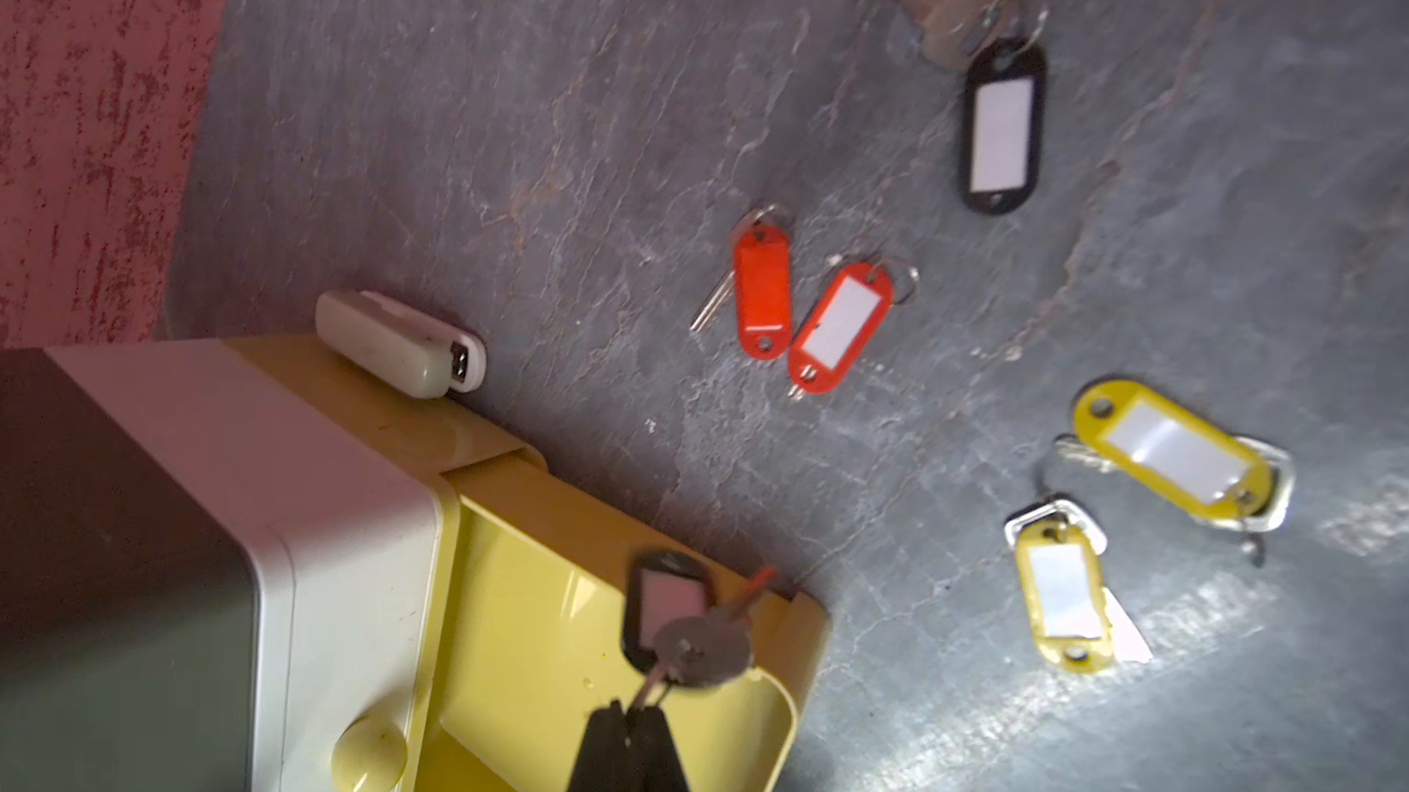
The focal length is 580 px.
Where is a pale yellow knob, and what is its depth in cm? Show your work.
Position in the image: (368, 756)
Edge pixels: (339, 739), (399, 779)
Apparent size = √((399 − 339)² + (779 − 739)²) = 72 px
Actual size ≈ 2.9 cm
Distance = focal length × actual size ÷ apparent size = 580 × 2.9 ÷ 72 = 23.4 cm
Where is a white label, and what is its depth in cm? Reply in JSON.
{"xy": [1003, 112], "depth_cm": 18.0}
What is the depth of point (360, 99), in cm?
34.3
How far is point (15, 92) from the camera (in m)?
0.388
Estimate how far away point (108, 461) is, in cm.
20.2
